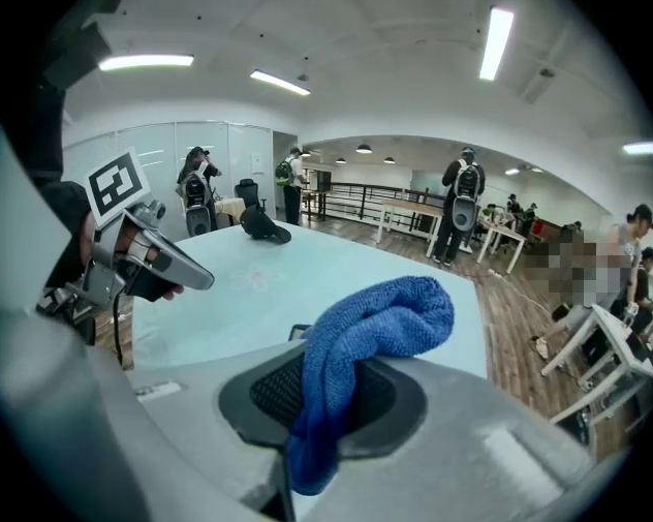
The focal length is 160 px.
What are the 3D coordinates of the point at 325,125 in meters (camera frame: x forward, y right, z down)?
(3.314, -0.012, -3.538)

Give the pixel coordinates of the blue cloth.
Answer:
(369, 337)

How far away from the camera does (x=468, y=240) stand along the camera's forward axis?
249.0 centimetres

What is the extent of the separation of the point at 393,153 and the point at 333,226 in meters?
3.486

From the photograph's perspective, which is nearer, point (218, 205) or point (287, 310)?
point (287, 310)

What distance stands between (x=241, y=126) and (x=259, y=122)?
1.642ft

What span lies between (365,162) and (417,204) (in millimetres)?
3124

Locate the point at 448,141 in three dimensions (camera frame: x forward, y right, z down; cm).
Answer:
(213.4, 241.2, -236.8)

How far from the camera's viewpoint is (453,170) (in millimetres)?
1490

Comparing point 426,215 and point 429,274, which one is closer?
point 429,274

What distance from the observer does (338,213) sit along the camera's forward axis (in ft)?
14.222

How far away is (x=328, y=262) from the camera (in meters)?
0.518

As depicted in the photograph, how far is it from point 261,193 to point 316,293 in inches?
155.86

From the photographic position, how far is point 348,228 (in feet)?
11.031

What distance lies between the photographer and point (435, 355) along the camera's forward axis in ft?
0.744

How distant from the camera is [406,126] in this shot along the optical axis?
2408 millimetres

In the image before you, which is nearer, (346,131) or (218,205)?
(218,205)

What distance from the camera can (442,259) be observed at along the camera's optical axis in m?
2.136
